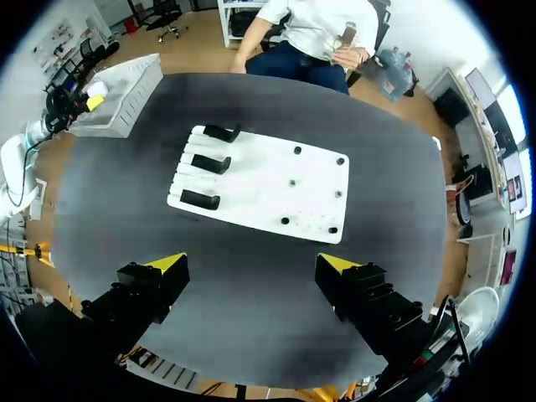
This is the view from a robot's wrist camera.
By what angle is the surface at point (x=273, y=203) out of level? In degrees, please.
1
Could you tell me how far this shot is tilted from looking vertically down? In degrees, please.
11
